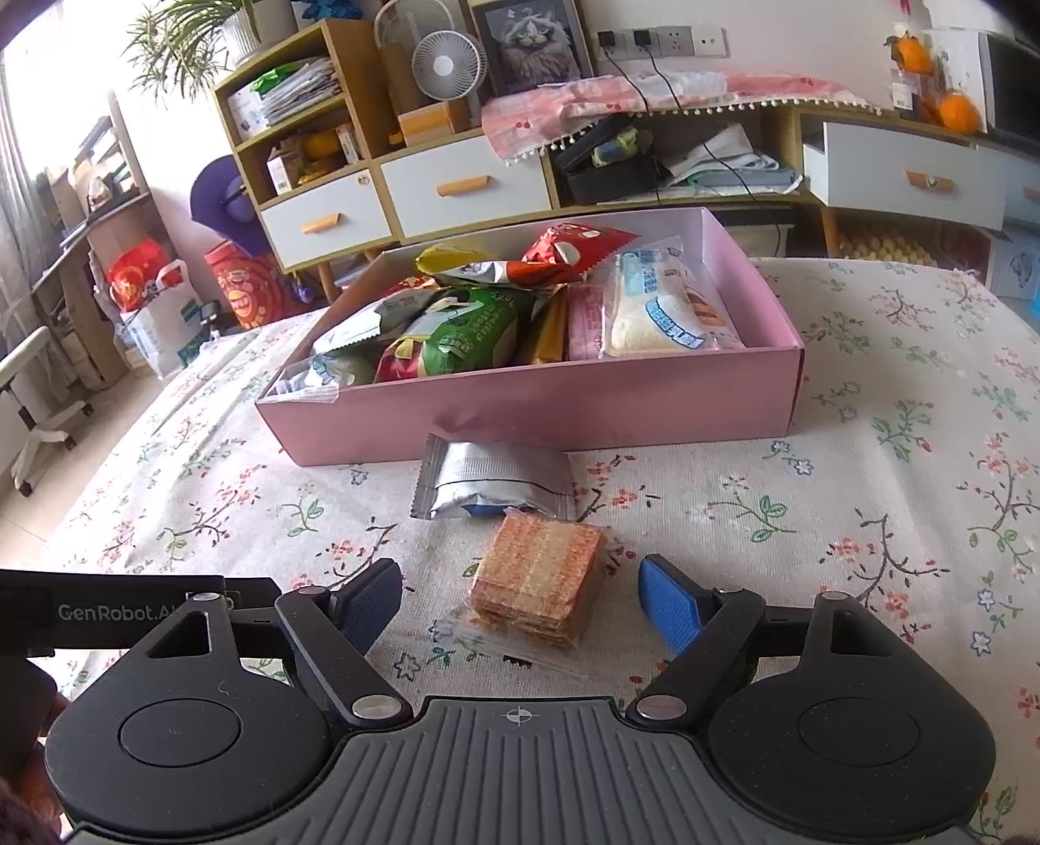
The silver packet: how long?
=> 2.5 inches
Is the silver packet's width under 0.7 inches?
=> no
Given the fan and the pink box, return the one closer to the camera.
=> the pink box
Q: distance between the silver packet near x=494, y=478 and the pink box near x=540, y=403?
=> 1.4 inches
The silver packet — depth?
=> 7.5 inches
